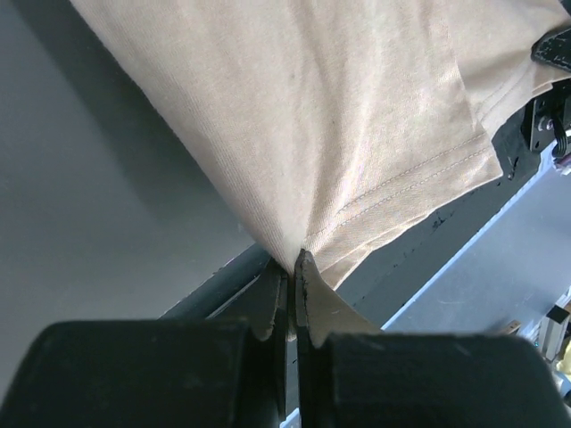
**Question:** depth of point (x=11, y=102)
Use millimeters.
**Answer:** 110 millimeters

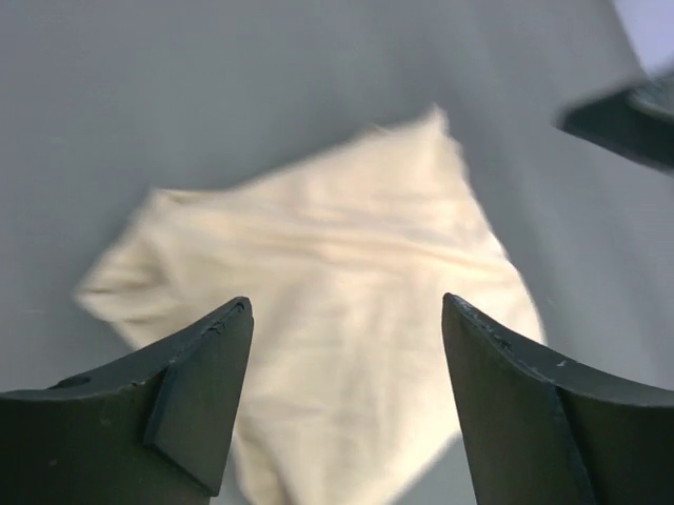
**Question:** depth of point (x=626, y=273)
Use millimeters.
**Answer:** 432 millimeters

